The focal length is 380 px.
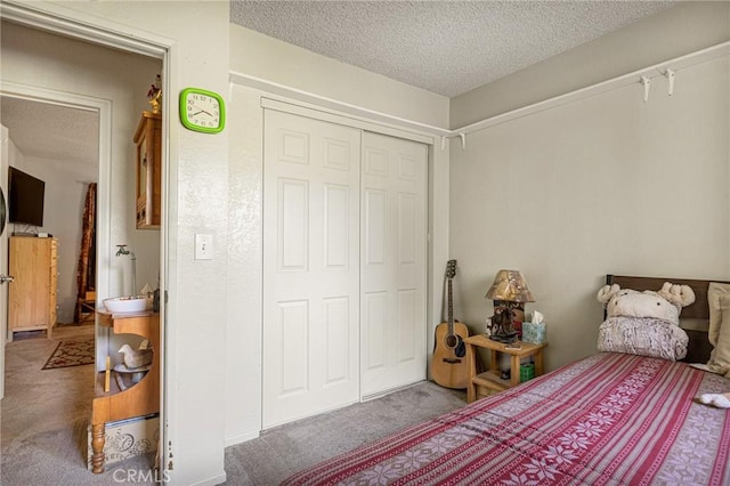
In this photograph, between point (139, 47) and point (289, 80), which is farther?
point (289, 80)

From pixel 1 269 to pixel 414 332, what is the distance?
345 cm

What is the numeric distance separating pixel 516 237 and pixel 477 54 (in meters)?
1.34

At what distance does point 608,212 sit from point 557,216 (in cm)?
32

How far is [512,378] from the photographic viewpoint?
246cm

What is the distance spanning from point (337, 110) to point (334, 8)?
0.70 metres

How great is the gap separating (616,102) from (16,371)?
535cm

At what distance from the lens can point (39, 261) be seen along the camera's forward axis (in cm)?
498

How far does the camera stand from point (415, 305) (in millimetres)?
3254

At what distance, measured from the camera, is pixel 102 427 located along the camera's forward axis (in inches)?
75.0

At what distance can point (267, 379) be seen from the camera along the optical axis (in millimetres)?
2434

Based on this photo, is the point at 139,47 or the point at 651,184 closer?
the point at 139,47

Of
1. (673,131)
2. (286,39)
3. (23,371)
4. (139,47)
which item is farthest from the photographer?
(23,371)

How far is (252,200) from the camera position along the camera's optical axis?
235 cm

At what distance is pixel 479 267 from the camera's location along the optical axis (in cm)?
311

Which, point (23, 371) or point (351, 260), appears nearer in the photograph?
point (351, 260)

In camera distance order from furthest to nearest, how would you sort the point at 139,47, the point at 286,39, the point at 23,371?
the point at 23,371 > the point at 286,39 > the point at 139,47

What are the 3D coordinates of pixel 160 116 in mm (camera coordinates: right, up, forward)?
(-1093, 673, 2010)

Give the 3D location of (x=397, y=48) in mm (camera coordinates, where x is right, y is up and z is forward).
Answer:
(219, 1307, 2531)

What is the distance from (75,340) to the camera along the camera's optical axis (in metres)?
4.80

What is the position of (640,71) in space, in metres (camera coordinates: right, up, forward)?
(1.56, 0.97, 2.13)

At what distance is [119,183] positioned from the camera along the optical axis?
2.46 metres

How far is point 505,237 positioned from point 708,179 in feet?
4.02
